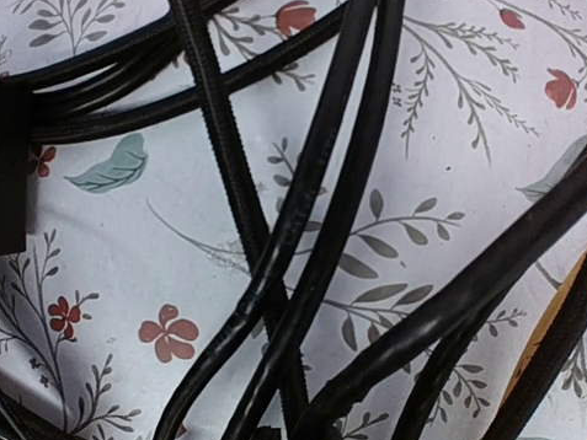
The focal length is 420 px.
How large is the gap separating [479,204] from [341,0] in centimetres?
6.7

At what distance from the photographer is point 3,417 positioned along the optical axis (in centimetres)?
8.9

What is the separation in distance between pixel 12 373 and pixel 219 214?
0.094 metres

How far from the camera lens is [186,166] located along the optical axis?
109 millimetres

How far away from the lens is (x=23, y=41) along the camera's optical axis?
118mm

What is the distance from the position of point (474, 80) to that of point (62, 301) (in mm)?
134

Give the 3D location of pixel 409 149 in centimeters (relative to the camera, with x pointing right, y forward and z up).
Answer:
(2.9, 10.3, 1.8)

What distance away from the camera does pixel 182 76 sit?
110 millimetres

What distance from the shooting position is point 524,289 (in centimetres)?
9.8

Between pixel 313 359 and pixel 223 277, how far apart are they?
0.103 feet

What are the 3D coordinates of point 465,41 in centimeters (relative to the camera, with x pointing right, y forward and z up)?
(4.7, 10.2, 4.9)

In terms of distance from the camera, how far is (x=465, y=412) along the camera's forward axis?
99 mm

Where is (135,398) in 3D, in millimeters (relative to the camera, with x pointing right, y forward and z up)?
(-46, 109, -52)

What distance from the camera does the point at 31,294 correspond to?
0.114m

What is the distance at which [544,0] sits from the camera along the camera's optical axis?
9.9 cm

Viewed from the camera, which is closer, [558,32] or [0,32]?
[558,32]

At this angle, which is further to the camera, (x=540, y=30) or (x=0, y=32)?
(x=0, y=32)

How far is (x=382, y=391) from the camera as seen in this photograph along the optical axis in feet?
0.333

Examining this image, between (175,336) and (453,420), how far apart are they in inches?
3.12

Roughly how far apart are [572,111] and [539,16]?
30mm
